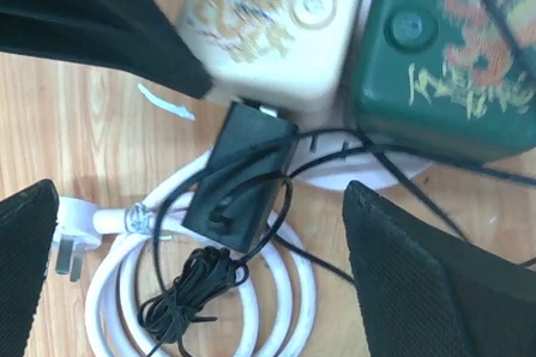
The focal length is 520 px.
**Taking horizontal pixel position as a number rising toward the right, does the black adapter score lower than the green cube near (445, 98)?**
Yes

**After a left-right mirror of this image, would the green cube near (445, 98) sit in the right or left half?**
Left

